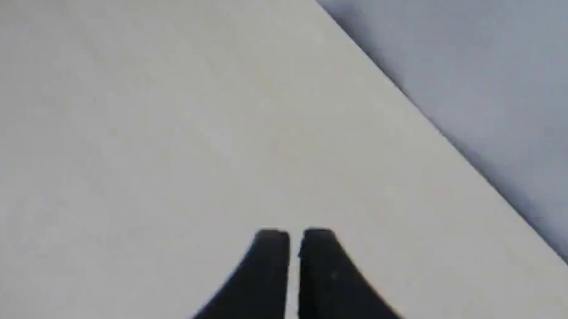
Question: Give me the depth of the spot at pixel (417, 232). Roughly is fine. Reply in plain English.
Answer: About 23 inches.

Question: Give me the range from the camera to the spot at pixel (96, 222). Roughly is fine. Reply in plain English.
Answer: Its depth is about 19 inches.

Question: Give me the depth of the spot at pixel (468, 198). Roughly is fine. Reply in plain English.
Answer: Estimated at 25 inches.

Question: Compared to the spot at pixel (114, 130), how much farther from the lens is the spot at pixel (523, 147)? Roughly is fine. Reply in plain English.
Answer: The spot at pixel (523, 147) is farther by 3 inches.

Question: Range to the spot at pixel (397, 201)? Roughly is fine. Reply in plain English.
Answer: It's about 23 inches away.

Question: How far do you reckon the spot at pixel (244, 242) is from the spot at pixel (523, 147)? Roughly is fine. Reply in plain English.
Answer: They're about 12 inches apart.

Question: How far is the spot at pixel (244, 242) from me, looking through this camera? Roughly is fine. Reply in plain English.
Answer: Estimated at 20 inches.

